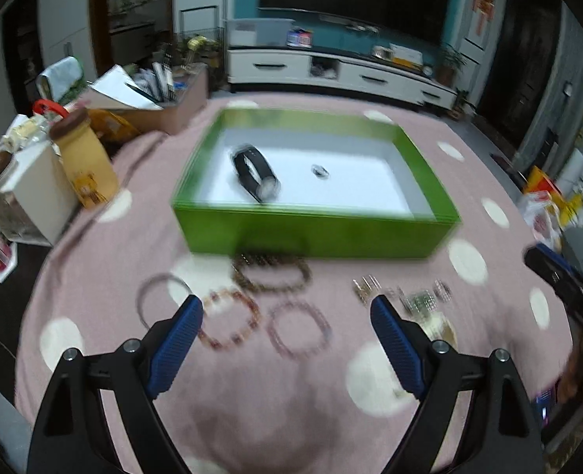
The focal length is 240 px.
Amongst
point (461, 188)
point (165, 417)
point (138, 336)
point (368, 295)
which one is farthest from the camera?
point (461, 188)

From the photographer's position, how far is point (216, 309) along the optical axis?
206mm

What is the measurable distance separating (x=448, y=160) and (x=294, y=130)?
0.352 meters

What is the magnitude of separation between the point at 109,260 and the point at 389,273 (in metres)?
0.317

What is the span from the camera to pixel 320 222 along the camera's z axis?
198 millimetres

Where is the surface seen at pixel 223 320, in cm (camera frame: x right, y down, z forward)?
(-6.0, 7.5, 20.1)

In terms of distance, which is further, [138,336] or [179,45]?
[179,45]

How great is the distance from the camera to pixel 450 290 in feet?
0.776

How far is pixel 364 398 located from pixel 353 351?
0.046 meters

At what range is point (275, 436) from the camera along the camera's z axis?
0.465 feet

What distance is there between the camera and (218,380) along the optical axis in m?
0.167

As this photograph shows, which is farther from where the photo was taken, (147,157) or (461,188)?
(461,188)

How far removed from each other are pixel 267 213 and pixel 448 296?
0.733ft

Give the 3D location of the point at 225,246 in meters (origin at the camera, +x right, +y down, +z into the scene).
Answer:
(-0.063, 0.009, 0.226)

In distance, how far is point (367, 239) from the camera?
0.722 feet

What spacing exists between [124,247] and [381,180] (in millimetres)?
363

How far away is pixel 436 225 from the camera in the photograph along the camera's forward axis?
8.00 inches

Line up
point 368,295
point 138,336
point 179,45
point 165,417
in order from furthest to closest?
point 179,45
point 368,295
point 138,336
point 165,417

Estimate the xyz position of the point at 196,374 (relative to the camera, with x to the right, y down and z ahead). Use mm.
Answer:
(-78, 116, 167)

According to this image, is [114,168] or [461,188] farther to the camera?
[461,188]

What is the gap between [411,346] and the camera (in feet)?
0.241

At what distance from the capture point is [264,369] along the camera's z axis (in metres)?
0.178

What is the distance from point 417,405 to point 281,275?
0.189 meters
